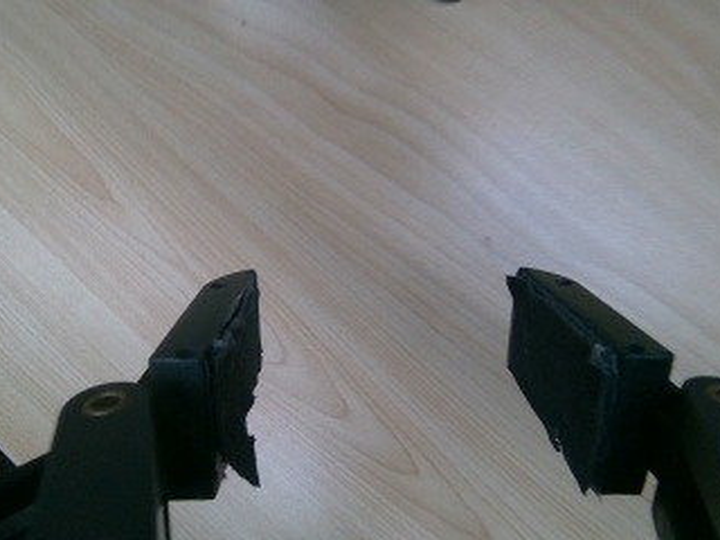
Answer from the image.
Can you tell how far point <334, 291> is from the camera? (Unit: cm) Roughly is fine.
23 centimetres
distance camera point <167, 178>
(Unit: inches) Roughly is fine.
9 inches
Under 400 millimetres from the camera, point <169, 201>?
Yes
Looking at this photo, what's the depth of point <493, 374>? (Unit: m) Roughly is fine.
0.22 metres
